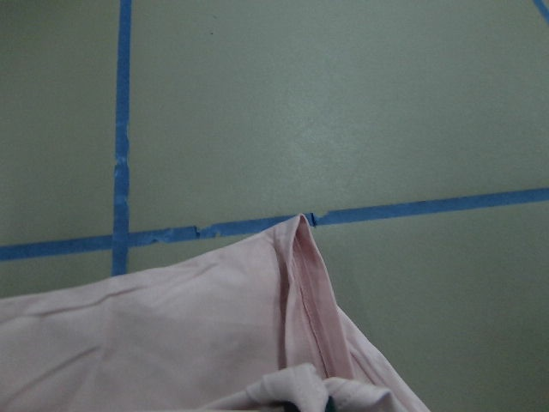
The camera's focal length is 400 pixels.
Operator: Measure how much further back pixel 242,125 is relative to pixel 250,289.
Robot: About 6.0 cm
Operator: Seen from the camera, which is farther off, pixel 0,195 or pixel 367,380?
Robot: Pixel 0,195
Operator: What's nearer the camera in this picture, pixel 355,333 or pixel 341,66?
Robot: Pixel 355,333
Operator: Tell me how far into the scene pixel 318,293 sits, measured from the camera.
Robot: About 23.9 cm
